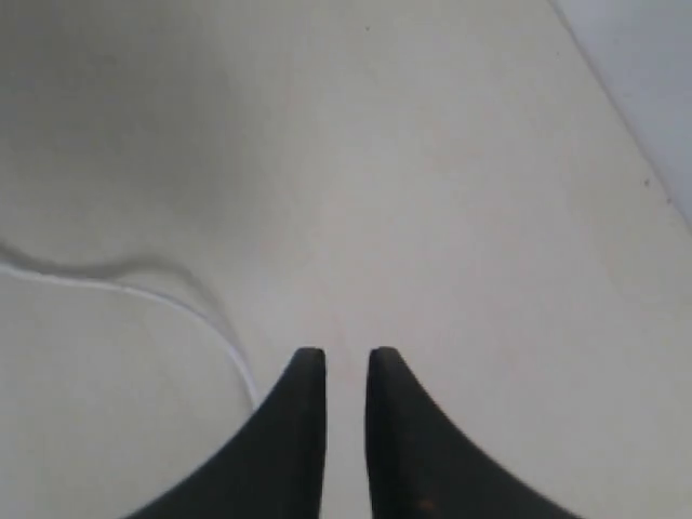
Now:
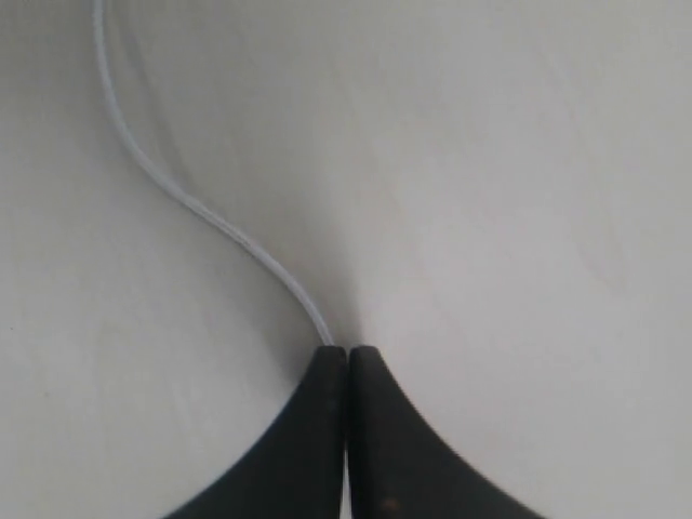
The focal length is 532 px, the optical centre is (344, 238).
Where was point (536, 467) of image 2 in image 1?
out of view
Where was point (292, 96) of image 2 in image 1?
[48, 258]
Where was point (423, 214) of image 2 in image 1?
[178, 348]
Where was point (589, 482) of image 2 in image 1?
out of view
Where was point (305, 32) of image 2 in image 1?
[60, 202]
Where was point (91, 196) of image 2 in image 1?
out of view
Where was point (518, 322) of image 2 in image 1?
hidden
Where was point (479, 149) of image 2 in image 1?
[225, 287]
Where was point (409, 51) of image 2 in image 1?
[158, 211]
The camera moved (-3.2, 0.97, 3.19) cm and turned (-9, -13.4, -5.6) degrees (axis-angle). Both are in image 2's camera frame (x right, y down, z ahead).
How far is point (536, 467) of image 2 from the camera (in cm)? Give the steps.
In image 1: out of view, so can't triangulate
Depth by eye ≈ 13.1 cm
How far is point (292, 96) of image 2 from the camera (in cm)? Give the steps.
In image 1: (48, 258)
Lens distortion: small
With the camera's turn undone = (48, 258) rotated by (9, 13.4, 5.6) degrees = (196, 155)
Parallax in x = 196 - 292 = -96 px
Pixels from centre = 196 - 344 = -148 px
Depth = (focal length * move right - pixels from centre * move ahead) / parallax = (532 * (-3.2) - (-148) * 3.19) / (-96) = (-1702.4 - (-472.12)) / (-96) = -1230.28 / (-96) = 12.8 cm
